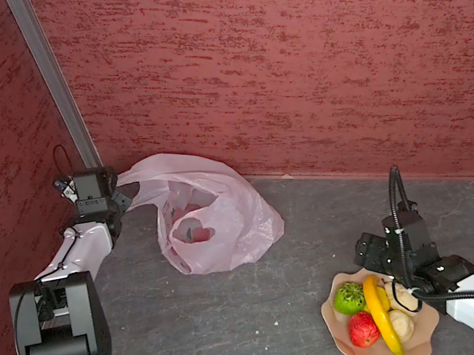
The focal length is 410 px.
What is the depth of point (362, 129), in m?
1.13
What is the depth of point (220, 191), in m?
0.94
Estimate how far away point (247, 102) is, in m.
1.06
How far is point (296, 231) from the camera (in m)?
1.12
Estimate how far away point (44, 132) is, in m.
0.98
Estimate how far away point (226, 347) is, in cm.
90.9
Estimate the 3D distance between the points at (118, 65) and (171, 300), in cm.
58.3
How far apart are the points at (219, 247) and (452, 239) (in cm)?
63.1
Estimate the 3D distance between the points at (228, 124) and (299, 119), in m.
0.20
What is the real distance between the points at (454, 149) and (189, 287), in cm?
84.5
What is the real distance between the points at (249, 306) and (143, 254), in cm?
32.0
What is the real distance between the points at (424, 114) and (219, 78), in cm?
55.0
